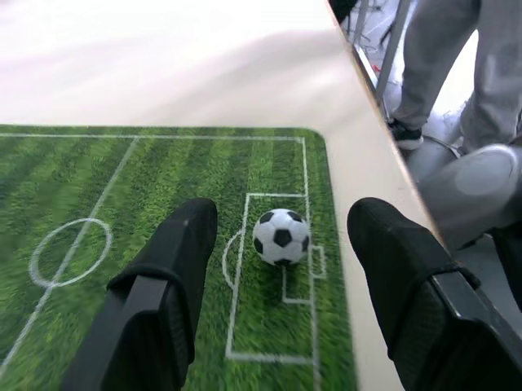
the soccer ball at (281, 232) est. width (metres) ... 0.02
